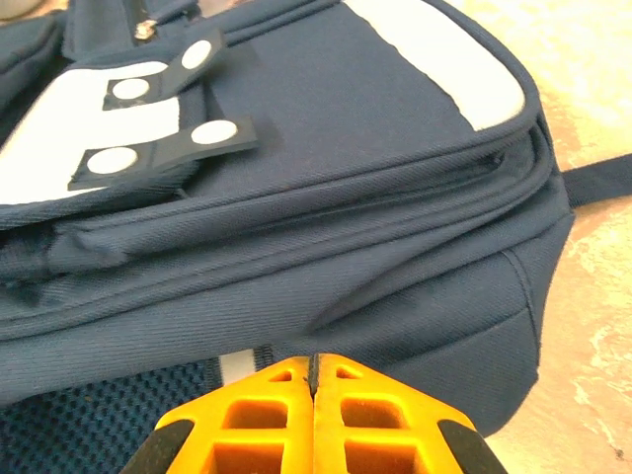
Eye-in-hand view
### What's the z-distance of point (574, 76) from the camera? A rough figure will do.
25 centimeters

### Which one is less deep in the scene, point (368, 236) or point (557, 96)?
Point (368, 236)

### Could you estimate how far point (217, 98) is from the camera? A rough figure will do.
15 centimeters

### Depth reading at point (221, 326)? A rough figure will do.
10 centimeters

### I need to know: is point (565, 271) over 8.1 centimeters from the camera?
Yep

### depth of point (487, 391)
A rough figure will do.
12 centimeters

